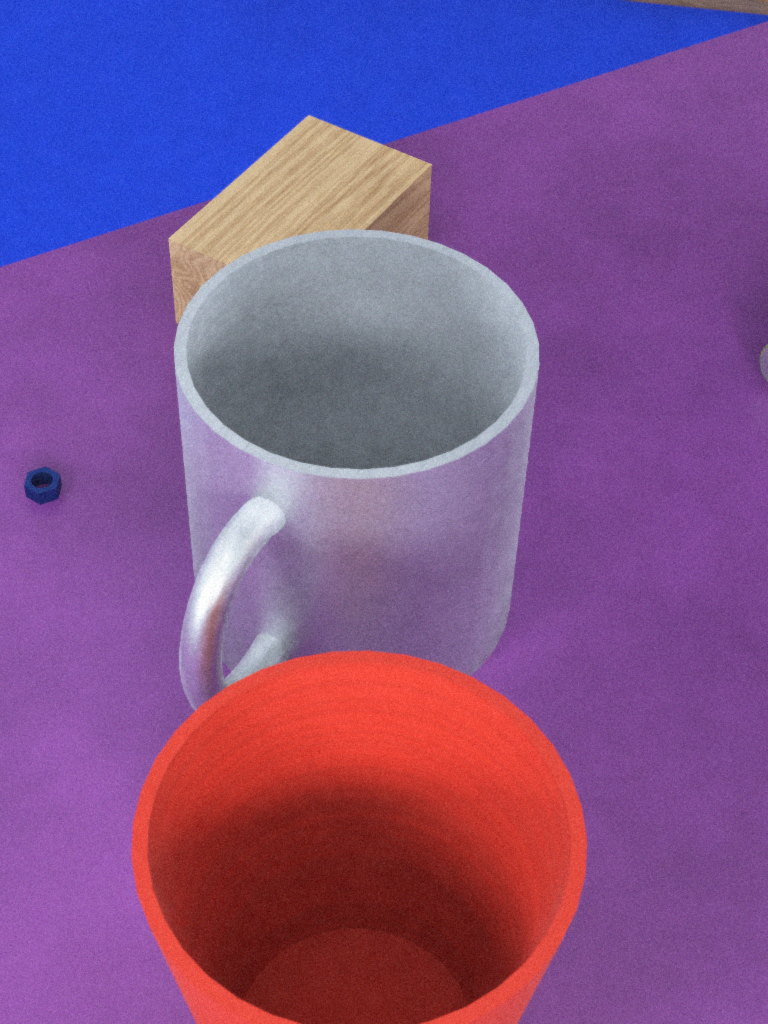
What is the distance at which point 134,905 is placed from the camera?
424 mm

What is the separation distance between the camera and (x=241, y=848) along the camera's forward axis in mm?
380

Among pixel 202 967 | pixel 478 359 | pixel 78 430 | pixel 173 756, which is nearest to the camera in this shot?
pixel 173 756

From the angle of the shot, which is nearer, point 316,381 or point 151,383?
point 316,381

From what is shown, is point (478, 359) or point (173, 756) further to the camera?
point (478, 359)

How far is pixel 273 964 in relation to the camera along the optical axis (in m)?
0.410

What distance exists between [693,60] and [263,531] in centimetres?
35.7

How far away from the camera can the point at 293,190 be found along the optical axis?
1.825 feet

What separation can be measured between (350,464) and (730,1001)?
0.190 m

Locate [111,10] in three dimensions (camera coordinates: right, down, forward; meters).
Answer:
(-0.303, -0.558, 1.935)

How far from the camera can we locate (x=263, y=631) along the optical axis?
0.446 meters

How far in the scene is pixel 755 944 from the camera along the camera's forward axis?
1.380ft

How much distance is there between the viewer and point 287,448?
0.502 m

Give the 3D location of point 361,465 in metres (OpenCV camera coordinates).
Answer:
(-0.007, -0.014, 0.515)

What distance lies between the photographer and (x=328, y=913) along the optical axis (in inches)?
16.20

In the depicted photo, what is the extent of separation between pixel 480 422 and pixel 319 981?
15.7 cm

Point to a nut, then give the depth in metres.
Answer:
[40,479], 0.515 metres

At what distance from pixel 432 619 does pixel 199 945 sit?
0.358 feet
